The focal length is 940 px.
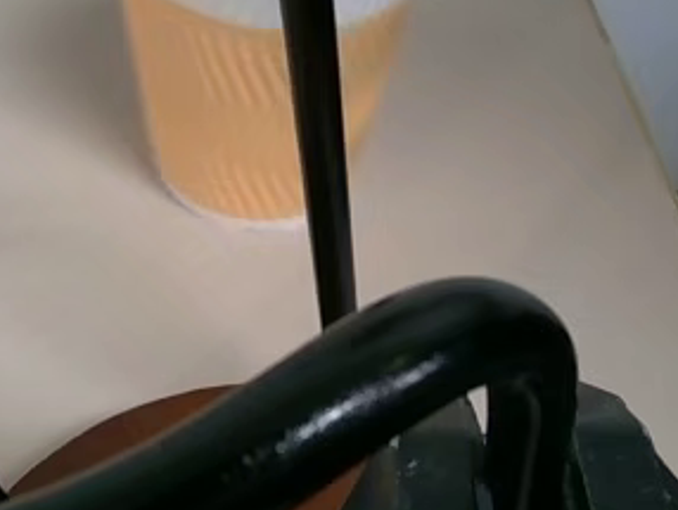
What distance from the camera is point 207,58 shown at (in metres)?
0.20

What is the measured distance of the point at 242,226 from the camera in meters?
0.24

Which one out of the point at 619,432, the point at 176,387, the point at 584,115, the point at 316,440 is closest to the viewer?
the point at 316,440

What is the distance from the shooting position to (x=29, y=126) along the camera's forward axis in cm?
25.7

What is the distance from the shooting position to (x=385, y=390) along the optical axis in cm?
5.4

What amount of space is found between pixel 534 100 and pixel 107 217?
13.3 centimetres

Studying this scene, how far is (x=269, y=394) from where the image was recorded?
0.05 m

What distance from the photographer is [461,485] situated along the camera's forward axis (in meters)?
0.07

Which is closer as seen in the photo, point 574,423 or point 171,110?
point 574,423

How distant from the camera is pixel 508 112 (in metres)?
0.28

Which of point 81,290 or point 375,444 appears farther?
point 81,290

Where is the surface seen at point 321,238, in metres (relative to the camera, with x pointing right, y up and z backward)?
(-0.002, 0.002, -0.139)

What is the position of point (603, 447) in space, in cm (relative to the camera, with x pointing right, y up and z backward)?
(2.1, -1.6, -7.4)

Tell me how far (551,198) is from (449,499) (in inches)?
8.04

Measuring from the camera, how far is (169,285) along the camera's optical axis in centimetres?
22.9

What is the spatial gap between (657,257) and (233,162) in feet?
0.39

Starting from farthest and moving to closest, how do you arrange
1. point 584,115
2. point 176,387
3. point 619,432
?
point 584,115
point 176,387
point 619,432

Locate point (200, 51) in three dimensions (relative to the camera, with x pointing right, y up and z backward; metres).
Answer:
(-0.029, 0.042, -0.202)

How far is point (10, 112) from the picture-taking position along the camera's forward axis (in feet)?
0.85

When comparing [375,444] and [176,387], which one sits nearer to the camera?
[375,444]

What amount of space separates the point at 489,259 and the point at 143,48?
10.1 centimetres

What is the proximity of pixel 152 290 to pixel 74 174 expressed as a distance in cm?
4.3
